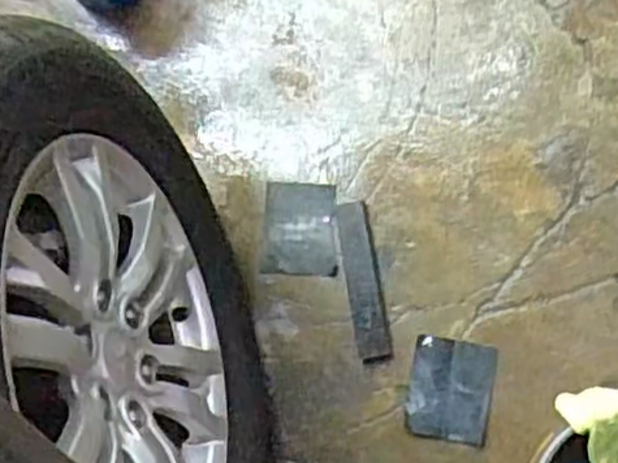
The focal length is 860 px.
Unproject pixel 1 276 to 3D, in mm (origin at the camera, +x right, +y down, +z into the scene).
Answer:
(-265, 39, 742)

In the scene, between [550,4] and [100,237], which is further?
[550,4]

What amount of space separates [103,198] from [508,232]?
1.987 feet

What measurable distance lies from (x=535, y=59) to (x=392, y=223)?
12.85 inches

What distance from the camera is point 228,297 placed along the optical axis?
121.7cm

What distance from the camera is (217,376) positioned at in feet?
3.825

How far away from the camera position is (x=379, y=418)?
124.6cm

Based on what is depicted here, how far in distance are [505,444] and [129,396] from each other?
0.545m

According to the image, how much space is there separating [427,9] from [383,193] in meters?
0.302

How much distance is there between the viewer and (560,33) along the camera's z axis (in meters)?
1.292

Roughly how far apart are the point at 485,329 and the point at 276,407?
0.331 metres

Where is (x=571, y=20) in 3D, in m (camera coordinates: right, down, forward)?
(0.395, -0.317, 1.293)

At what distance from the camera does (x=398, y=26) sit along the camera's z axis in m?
1.349

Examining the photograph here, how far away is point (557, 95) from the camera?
1.281 m

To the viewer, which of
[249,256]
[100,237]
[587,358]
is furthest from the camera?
[249,256]

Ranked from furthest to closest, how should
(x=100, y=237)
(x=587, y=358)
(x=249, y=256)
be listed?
1. (x=249, y=256)
2. (x=587, y=358)
3. (x=100, y=237)

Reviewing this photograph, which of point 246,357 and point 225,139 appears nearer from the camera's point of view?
point 246,357

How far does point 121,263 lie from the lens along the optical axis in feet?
3.323

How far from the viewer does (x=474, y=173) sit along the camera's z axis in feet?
4.198

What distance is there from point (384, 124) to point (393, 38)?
0.141 m

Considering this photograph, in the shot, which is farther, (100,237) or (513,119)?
(513,119)

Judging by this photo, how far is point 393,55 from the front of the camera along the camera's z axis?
1.342 metres

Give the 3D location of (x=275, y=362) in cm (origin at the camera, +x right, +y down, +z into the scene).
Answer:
(-5.1, 19.9, 130.7)
